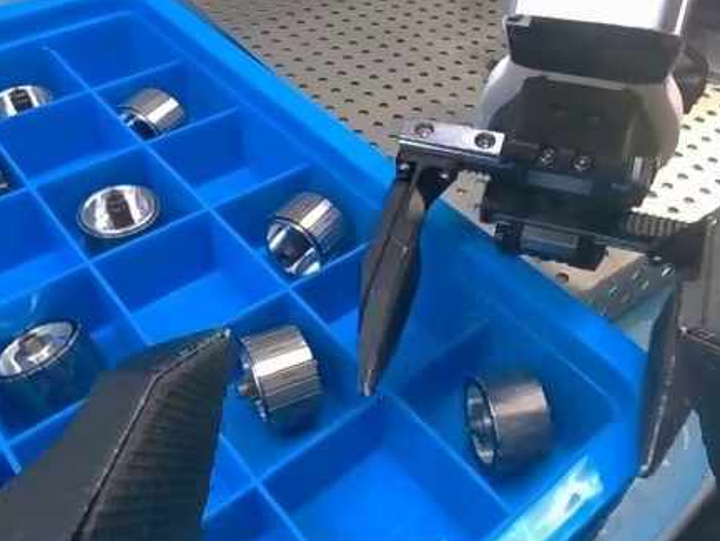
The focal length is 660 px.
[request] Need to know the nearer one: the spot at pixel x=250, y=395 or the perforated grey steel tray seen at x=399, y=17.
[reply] It's the spot at pixel x=250, y=395.
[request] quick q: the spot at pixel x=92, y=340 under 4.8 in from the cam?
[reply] No
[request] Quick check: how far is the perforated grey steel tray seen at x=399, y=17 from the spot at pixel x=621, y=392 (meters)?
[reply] Somewhere around 0.378 m.
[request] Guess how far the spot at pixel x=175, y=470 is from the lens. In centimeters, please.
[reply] Maybe 7.9 cm.
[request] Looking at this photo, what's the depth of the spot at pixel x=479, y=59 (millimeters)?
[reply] It's 455 mm away.
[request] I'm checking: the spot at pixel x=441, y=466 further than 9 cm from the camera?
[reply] Yes
